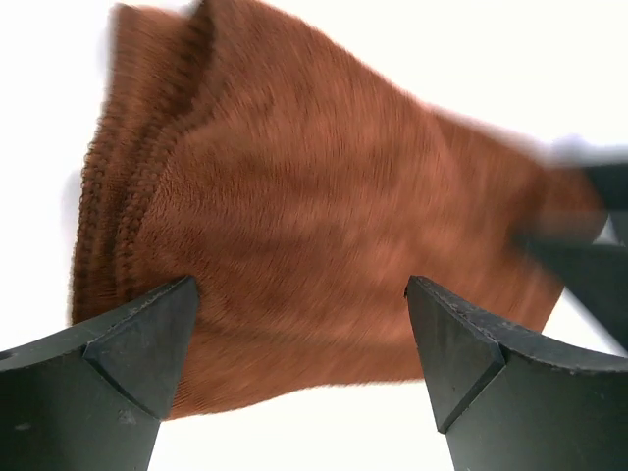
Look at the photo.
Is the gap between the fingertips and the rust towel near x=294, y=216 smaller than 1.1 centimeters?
No.
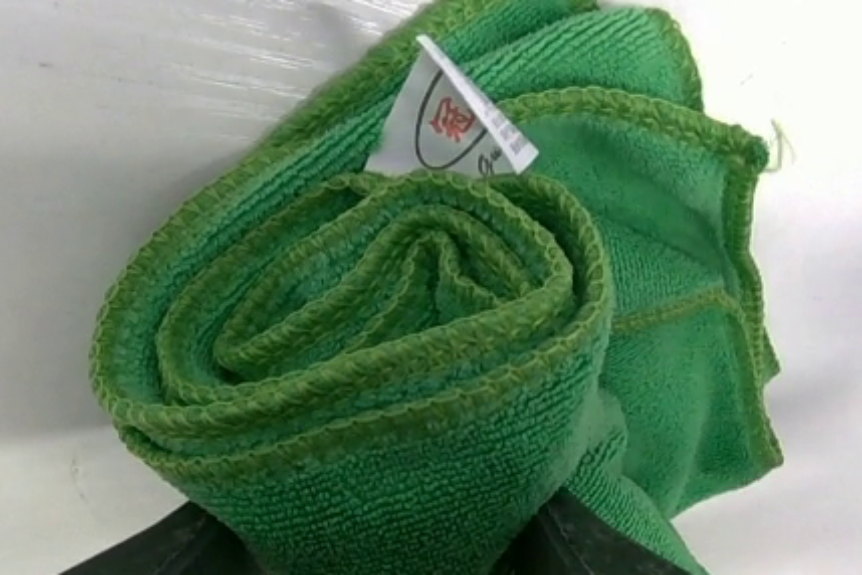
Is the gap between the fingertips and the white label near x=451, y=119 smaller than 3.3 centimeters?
No.
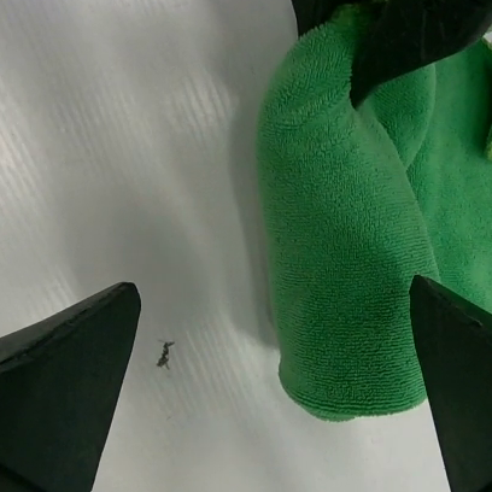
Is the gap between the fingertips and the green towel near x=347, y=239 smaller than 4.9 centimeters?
Yes.
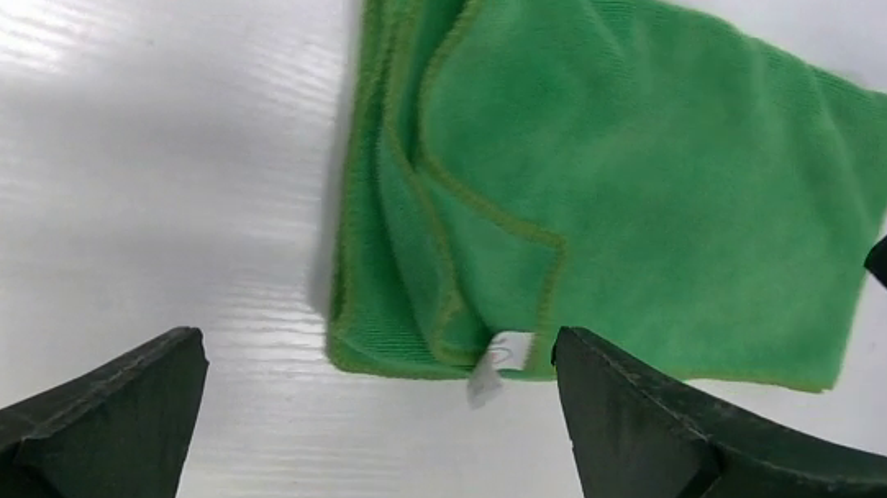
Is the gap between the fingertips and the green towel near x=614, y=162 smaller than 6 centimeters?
No.
